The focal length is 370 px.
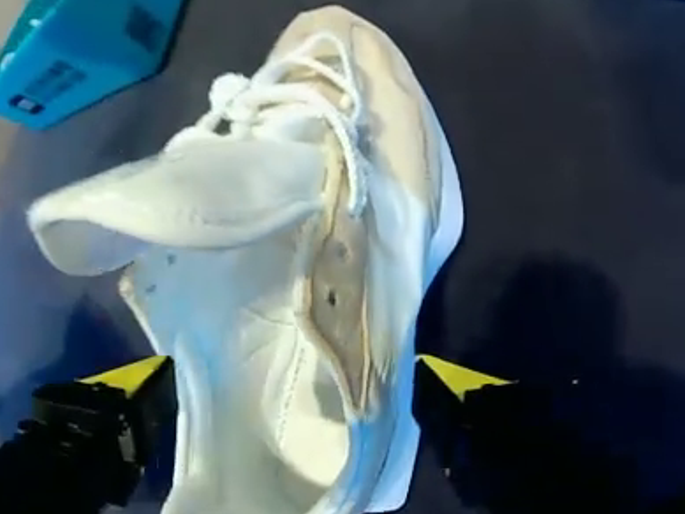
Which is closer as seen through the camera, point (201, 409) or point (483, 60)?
point (201, 409)

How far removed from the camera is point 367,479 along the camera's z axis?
10.5 cm

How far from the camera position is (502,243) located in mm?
181

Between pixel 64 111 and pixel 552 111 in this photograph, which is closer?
pixel 552 111

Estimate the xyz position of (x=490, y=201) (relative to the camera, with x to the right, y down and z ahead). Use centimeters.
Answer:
(8.0, -2.8, 18.6)

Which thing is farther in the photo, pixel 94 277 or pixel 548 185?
pixel 94 277

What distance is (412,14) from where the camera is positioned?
0.218 metres

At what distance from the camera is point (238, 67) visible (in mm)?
274

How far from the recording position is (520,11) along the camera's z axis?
0.188m

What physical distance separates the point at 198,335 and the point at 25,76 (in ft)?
1.447

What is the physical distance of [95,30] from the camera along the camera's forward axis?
0.244 meters

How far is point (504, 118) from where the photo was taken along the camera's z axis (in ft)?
0.616

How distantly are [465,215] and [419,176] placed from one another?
0.063 metres

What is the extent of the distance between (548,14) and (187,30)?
34.6 cm

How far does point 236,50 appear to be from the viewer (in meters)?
0.279

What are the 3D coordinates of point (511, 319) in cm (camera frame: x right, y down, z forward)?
(8.7, 3.3, 17.4)

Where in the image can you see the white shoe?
[289,323]

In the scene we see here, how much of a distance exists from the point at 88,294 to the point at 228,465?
0.282 m
